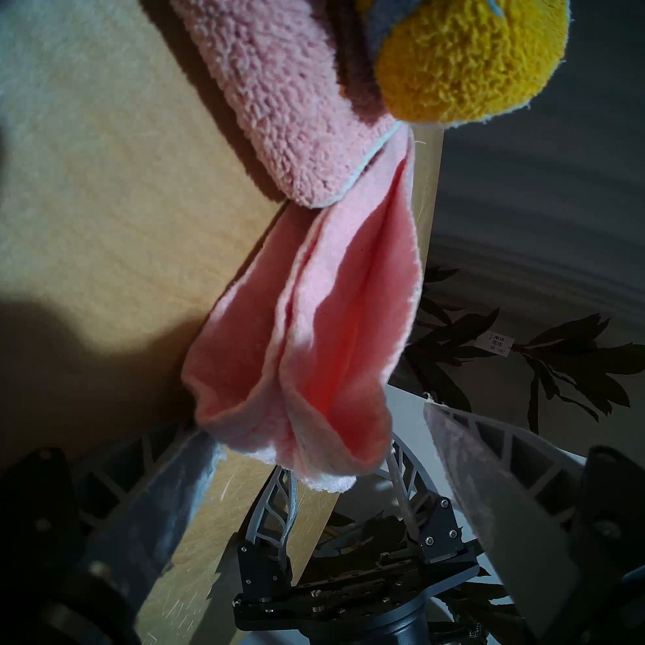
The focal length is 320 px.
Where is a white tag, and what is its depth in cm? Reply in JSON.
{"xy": [490, 341], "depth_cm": 112.5}
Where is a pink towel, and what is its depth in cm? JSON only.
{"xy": [291, 361], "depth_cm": 9.3}
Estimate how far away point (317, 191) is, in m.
0.09
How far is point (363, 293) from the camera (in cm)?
12.2
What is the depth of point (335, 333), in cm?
11.5
